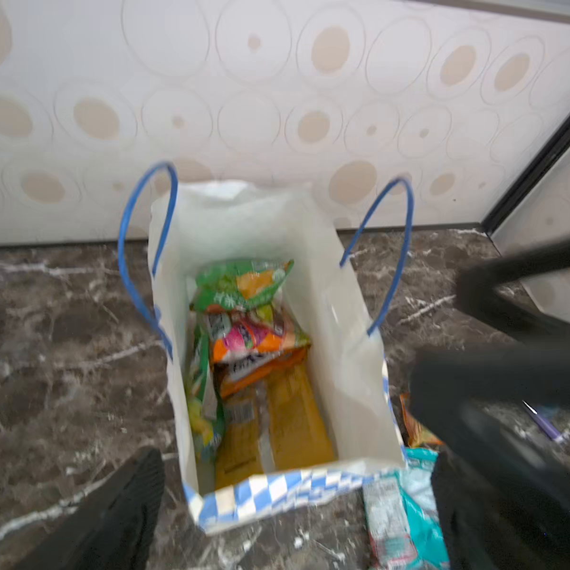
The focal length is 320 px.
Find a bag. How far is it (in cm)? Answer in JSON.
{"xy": [233, 220], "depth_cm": 38.9}
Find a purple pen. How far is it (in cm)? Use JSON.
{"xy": [550, 430], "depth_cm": 53.1}
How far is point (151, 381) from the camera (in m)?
0.48
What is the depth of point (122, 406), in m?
0.45
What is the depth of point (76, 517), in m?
0.07
